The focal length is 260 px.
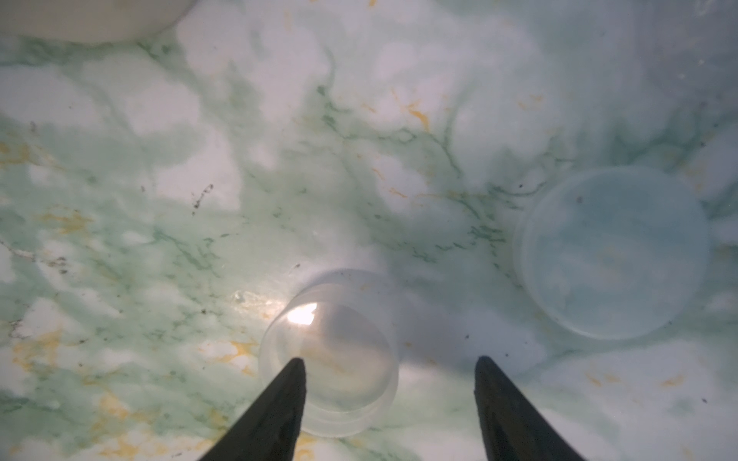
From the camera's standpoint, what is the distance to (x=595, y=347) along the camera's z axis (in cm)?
10.3

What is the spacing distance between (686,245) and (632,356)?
0.045m

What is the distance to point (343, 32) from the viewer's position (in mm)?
90

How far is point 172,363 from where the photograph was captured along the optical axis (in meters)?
0.112

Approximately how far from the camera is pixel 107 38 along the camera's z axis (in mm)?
92

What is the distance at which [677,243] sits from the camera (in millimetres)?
95

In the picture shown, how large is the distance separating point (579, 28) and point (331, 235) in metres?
0.110

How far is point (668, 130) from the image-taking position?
91 millimetres

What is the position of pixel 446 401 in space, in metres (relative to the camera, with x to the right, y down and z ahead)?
(0.026, 0.069, 0.109)

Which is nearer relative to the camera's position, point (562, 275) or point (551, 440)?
point (551, 440)

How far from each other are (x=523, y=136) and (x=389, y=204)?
0.053m

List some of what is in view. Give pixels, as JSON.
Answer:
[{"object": "clear lid", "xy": [331, 359]}]

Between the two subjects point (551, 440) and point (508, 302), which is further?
point (508, 302)

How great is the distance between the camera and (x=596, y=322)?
3.97 inches

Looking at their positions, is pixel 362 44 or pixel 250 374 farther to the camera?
pixel 250 374

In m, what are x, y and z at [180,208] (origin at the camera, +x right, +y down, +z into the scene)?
(-0.081, -0.007, 0.102)

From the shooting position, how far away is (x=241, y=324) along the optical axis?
0.108 m

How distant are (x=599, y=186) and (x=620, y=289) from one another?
0.038 meters
